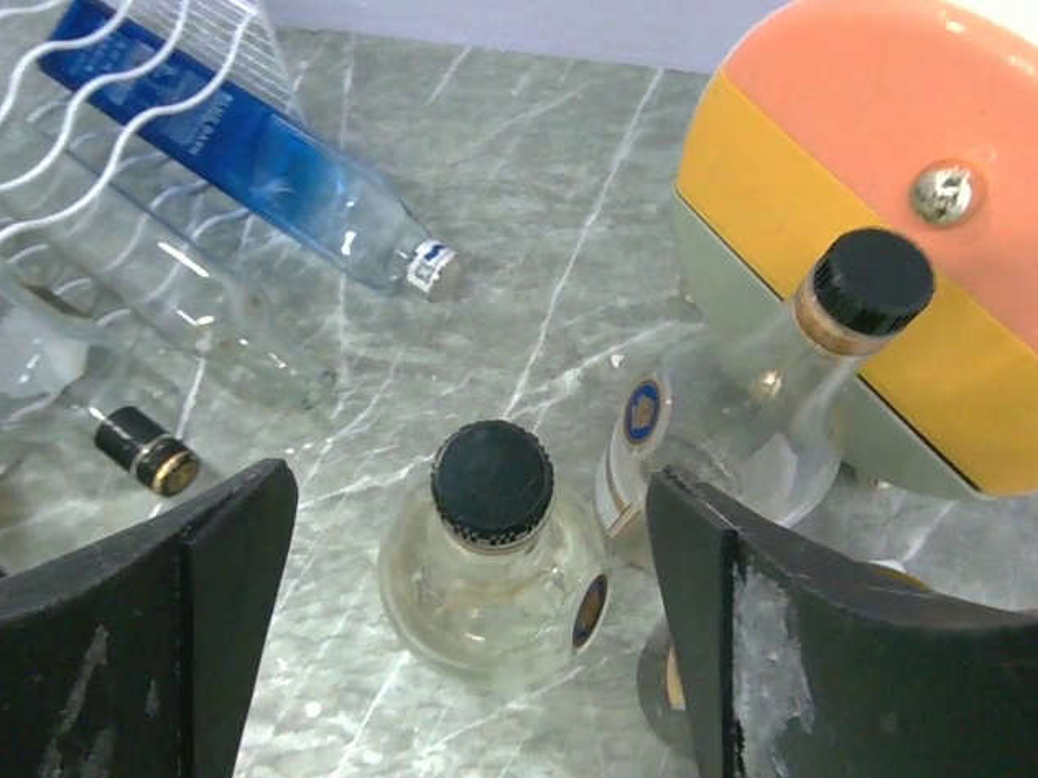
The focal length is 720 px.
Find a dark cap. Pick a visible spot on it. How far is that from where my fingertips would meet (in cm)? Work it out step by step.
Where the fingertips would meet: at (470, 481), depth ≈ 14.9 cm
Dark cap: at (871, 278), depth ≈ 18.3 cm
Ahead = object depth − fingertip depth = 18.3 − 14.9 = 3.4 cm
Right of the fingertips ≈ 10.2 cm
Down from the fingertips ≈ -4.8 cm
Straight-line distance = √(ahead² + right² + down²) = √(3.4² + 10.2² + (-4.8)²) = 11.8 cm
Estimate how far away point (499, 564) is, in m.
0.187
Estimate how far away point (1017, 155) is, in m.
0.229
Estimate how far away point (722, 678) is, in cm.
10.1
